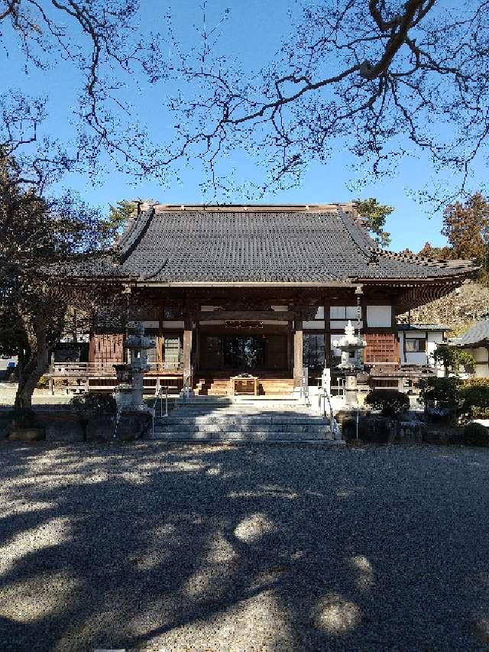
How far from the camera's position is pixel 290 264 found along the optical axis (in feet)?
51.3

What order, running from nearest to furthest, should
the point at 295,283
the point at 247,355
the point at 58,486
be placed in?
the point at 58,486 < the point at 295,283 < the point at 247,355

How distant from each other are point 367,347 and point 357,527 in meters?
11.2

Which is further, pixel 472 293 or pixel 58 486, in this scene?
pixel 472 293

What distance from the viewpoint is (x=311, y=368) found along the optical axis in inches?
611

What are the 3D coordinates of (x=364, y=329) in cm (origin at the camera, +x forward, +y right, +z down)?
(1547, 410, 13)

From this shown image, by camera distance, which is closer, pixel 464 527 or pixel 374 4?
pixel 374 4

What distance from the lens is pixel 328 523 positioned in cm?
486

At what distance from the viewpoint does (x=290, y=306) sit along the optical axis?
1489 centimetres

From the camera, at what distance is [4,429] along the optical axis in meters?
9.92

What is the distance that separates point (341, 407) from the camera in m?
10.6

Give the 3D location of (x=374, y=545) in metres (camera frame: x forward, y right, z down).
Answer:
(4.29, 1.24, 2.09)

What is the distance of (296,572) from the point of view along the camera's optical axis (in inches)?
147

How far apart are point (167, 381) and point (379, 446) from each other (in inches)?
306

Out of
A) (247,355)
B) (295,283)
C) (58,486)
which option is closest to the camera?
(58,486)

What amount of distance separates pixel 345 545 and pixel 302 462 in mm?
3475

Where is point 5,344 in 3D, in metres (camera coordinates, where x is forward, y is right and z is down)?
(18.52, -9.80, 0.75)

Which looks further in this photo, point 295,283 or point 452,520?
point 295,283

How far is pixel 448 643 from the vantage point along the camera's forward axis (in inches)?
111

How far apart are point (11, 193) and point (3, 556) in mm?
3855

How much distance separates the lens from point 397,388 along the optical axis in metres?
15.0

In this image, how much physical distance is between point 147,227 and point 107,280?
22.9ft

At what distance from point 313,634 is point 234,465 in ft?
15.1
